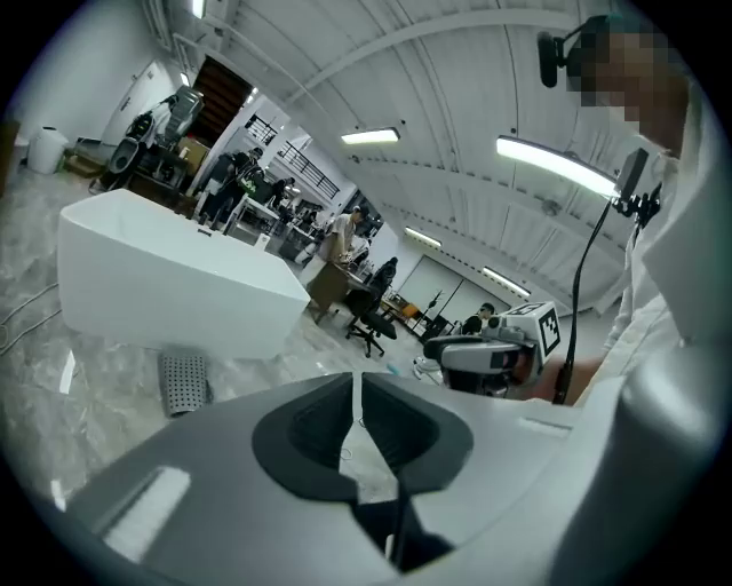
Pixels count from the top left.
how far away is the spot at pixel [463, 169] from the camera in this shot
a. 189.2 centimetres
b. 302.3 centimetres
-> a
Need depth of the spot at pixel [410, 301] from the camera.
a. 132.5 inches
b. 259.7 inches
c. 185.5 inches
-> c
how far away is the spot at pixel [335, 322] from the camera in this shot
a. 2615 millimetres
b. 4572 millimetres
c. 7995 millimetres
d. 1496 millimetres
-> a
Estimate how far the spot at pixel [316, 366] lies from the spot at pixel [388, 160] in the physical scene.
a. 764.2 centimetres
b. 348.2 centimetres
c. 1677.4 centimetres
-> b
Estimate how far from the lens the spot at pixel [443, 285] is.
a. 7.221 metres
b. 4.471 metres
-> b
